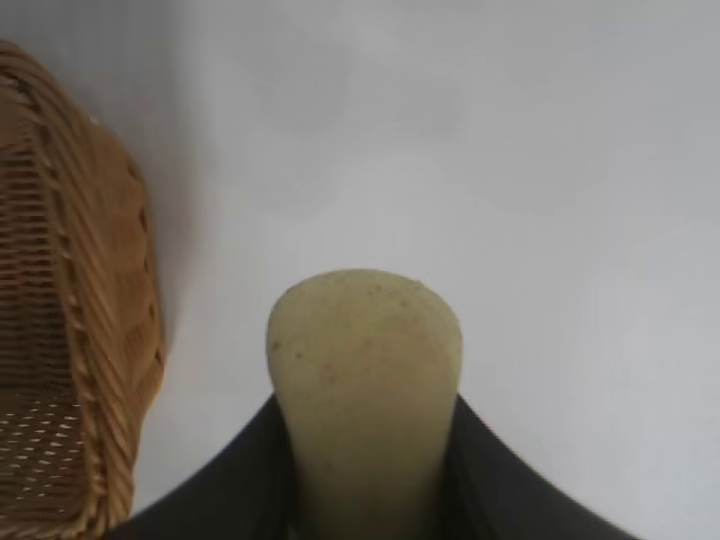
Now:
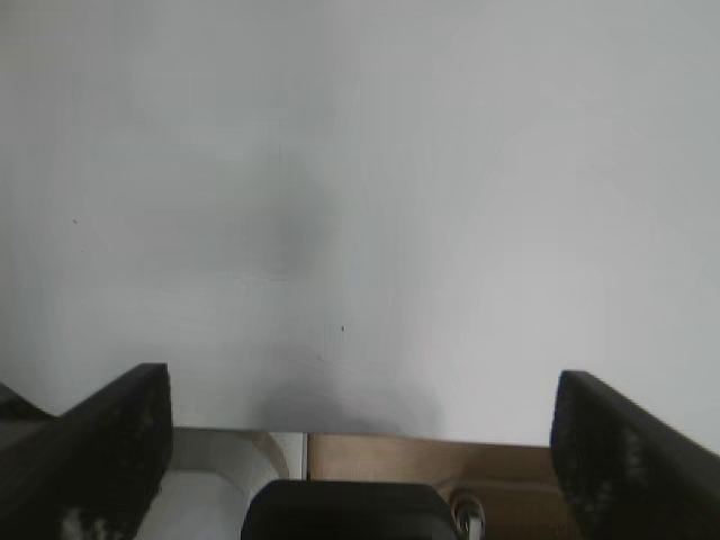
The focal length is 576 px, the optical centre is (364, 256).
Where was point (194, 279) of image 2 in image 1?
out of view
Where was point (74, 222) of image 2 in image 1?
out of view
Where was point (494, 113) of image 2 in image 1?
out of view
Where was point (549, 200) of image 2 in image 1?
out of view
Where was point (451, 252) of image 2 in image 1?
out of view
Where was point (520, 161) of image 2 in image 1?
out of view
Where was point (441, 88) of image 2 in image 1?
out of view
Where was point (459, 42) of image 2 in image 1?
out of view
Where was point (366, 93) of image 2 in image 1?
out of view
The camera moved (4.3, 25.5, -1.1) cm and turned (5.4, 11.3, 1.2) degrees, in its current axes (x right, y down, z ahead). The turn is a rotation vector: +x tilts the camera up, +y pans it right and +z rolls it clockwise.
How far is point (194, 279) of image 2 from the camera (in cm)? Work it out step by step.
Same point in image 1: out of view, so can't triangulate
Depth ~ 26.6 cm
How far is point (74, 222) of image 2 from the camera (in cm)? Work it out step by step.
Same point in image 1: out of view, so can't triangulate
Depth ~ 26.5 cm
